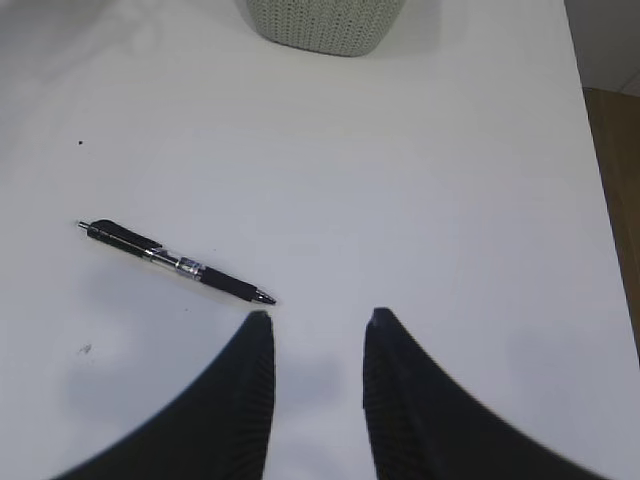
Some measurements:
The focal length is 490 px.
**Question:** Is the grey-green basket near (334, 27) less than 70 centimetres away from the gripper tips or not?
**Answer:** Yep

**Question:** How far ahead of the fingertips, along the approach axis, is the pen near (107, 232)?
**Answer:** ~21.0 centimetres

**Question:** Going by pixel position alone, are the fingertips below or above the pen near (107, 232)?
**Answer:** Below

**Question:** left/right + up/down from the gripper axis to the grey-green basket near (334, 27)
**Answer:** Right by 2.2 centimetres; up by 5.0 centimetres

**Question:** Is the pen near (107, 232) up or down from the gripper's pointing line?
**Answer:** Down

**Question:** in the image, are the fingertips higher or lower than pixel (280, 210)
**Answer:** Lower

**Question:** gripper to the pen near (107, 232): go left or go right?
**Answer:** Left

